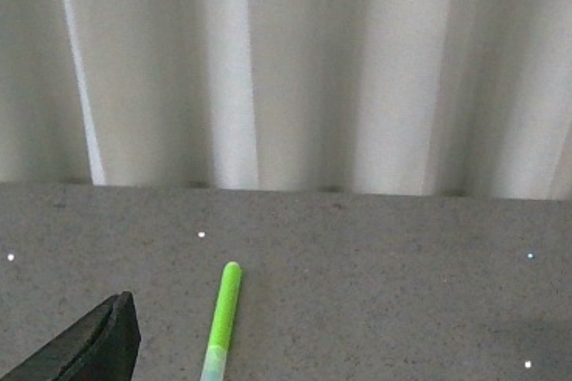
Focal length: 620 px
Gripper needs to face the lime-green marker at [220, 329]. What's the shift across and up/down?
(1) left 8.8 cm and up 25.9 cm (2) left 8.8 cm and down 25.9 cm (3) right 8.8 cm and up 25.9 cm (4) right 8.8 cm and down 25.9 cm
(2)

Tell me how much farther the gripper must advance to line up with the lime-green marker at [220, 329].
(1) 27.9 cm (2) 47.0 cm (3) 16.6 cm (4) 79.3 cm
(1)

